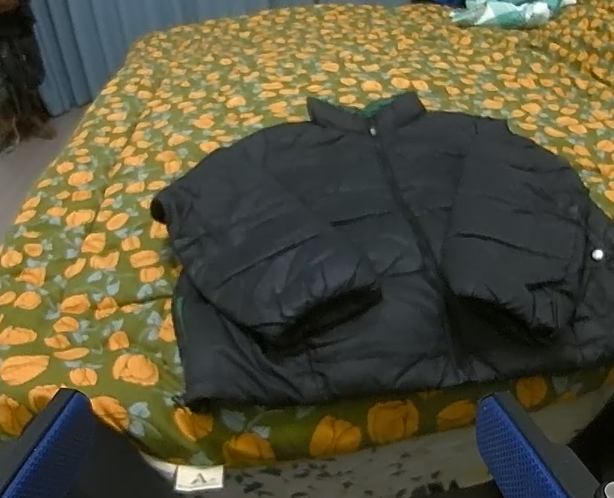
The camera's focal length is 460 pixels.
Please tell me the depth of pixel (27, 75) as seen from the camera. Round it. Pixel (27, 75) sits about 210 centimeters away.
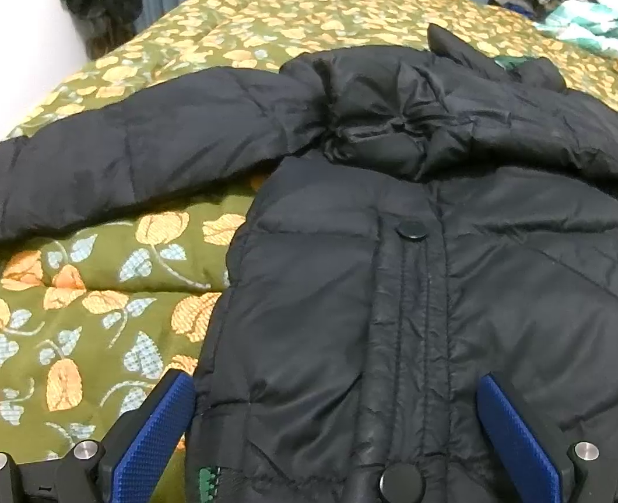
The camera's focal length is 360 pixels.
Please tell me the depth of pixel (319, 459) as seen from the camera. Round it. Pixel (319, 459) sits about 9 centimeters away.
